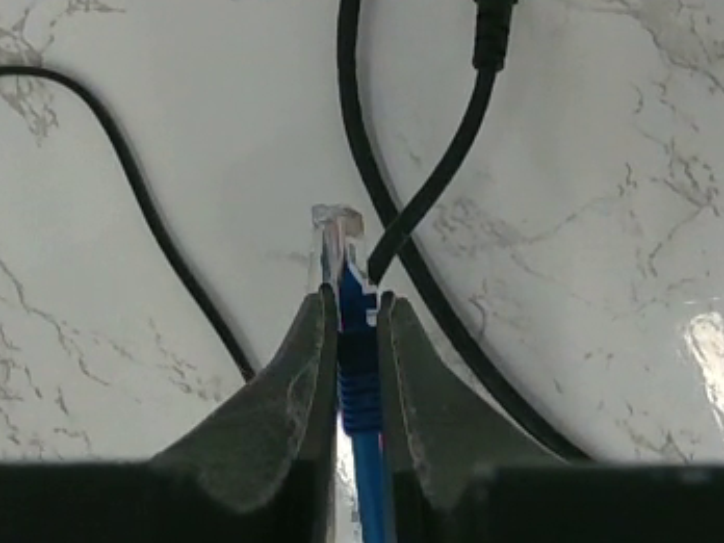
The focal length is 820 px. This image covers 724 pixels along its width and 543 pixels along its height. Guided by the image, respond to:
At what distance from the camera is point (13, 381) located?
300mm

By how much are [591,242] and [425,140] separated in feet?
0.194

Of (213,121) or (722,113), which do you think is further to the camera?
(213,121)

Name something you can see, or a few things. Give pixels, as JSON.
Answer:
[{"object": "blue Ethernet cable", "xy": [369, 514]}]

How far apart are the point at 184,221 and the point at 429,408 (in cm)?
19.7

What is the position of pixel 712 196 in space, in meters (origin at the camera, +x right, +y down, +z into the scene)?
(0.101, -0.022, 0.231)

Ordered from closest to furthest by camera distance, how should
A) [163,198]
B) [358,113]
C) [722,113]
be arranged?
[722,113] → [358,113] → [163,198]

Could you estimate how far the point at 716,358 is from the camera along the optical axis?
0.773 feet

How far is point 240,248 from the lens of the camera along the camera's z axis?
0.891 feet

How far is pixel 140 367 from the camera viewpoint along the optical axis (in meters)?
0.286

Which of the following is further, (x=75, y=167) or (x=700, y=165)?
(x=75, y=167)

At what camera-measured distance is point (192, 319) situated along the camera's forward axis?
279 mm

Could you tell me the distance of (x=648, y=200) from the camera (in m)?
0.236

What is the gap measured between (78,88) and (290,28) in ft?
0.261

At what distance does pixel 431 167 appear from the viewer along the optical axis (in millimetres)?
252

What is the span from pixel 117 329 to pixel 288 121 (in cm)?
9.5

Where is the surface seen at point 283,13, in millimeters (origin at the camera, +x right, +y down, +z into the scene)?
(-25, -84, 260)

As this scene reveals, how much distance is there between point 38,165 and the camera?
0.950 ft
